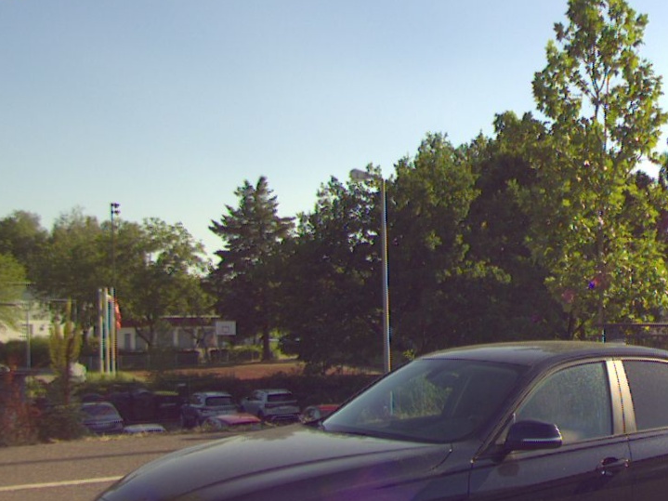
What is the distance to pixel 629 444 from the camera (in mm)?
4567

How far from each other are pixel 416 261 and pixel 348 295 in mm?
3833

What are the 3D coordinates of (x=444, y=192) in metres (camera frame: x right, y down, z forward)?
(5.51, -2.71, 45.10)

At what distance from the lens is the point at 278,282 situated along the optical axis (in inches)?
1781

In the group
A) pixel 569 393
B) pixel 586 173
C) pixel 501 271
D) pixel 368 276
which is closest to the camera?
pixel 569 393

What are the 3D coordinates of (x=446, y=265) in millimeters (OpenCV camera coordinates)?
(5020, 596, 40480)

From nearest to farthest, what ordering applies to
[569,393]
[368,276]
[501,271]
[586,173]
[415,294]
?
1. [569,393]
2. [586,173]
3. [501,271]
4. [415,294]
5. [368,276]

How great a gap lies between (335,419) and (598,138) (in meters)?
10.7

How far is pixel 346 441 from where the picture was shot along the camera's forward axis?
14.6 ft

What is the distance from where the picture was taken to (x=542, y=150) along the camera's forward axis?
50.9 ft

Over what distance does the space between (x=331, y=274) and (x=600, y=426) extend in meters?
40.3

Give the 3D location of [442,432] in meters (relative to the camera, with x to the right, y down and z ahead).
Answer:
(0.54, 0.86, 4.44)

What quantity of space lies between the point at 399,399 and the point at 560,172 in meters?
9.91

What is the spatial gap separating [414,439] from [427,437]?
0.07 m

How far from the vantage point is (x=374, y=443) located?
14.2 feet

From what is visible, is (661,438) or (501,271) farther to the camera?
(501,271)

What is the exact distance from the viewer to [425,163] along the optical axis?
42088 millimetres

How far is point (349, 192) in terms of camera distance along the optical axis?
4441 cm

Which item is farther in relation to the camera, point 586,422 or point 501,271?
point 501,271

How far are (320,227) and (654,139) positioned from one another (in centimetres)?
3063

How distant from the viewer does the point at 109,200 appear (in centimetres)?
6720

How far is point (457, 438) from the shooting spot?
4187mm
